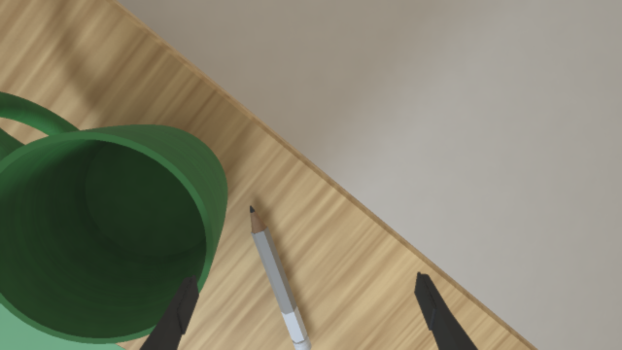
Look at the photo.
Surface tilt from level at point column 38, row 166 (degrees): 89 deg
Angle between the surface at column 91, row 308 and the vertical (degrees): 0 deg
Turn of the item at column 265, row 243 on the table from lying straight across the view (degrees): 73 deg
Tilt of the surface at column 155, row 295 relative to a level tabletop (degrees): 89 deg
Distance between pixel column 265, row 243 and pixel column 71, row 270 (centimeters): 8.7 centimeters
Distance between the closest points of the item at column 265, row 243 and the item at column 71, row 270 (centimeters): 1.2 centimeters
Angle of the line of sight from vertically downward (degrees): 14 deg
